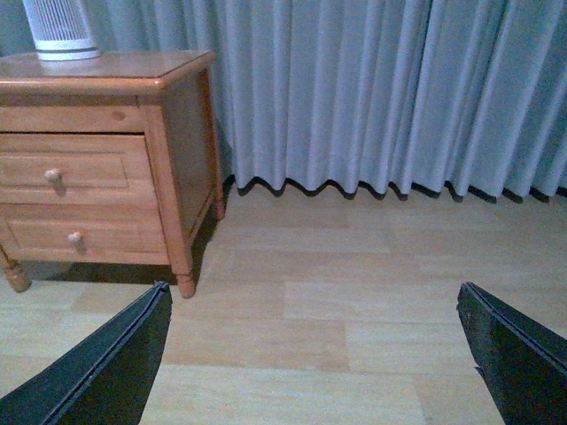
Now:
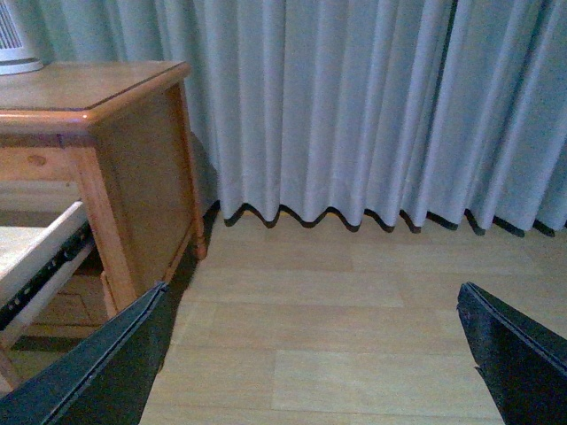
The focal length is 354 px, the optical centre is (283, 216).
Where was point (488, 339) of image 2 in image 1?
on the gripper
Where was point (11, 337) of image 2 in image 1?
moved
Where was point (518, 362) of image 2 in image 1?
on the gripper
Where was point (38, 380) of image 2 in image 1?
on the gripper
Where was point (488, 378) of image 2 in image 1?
on the gripper
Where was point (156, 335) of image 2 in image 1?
on the gripper
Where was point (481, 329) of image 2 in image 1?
on the gripper
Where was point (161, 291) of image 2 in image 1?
on the gripper
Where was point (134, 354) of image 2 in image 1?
on the gripper
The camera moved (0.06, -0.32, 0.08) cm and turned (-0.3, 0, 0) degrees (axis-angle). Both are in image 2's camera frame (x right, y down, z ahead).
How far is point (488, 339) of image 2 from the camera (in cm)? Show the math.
In image 1: it moves with the camera, so can't triangulate
Depth ≈ 8.7 cm
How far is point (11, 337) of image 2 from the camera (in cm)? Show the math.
In image 1: it moved, so can't triangulate
Depth ≈ 37.4 cm
